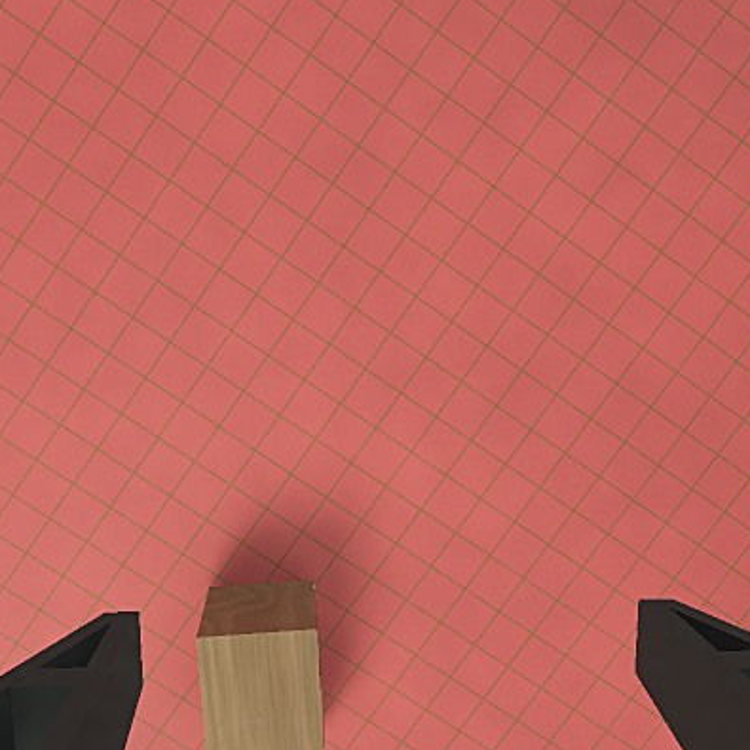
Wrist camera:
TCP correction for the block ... Left: 0.8 inches; down: 2.4 inches
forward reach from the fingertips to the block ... 2.7 inches
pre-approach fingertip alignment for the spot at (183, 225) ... Left: 1.7 inches; up: 2.0 inches
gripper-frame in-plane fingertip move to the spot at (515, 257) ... Right: 1.8 inches; up: 1.6 inches
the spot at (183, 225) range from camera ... 6.8 inches
